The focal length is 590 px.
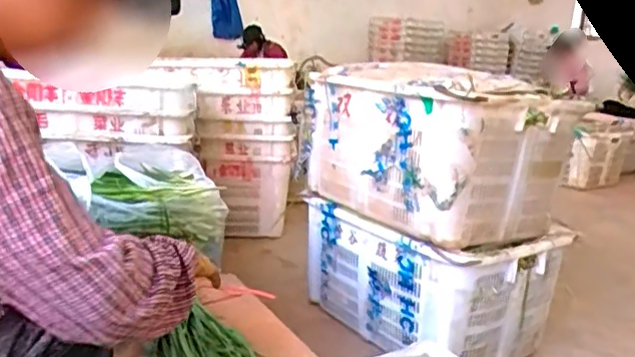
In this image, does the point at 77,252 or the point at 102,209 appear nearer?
the point at 77,252

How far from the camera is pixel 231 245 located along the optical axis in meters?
2.335

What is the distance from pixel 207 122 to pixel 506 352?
1.211 m

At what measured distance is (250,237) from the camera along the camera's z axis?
2.359 meters

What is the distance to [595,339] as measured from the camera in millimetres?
1792

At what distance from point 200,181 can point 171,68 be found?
62.4cm

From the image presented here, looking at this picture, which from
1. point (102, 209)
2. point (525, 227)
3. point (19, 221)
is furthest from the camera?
point (525, 227)

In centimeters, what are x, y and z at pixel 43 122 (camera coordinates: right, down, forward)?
(-65.7, -13.3, 140.4)

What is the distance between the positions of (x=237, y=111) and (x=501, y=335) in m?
1.124

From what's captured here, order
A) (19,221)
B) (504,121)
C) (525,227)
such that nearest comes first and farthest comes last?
(19,221) → (504,121) → (525,227)

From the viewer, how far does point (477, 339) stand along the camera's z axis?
54.83 inches

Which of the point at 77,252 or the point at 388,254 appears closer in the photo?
the point at 77,252

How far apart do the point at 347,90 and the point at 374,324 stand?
0.625 m

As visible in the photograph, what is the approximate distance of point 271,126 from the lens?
2.162 m

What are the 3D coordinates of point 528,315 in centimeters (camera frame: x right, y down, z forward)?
(56.1, 36.4, 155.8)

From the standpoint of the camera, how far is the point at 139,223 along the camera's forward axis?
120.5 cm

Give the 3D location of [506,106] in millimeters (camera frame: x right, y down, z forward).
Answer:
(416, -158, 1289)

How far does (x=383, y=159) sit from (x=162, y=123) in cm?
58.1

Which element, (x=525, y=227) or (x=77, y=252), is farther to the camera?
(x=525, y=227)

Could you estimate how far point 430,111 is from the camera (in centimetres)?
131.3

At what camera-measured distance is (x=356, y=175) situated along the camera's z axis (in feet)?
4.982

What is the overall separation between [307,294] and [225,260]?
24.27 inches

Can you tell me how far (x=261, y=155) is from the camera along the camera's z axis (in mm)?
2147
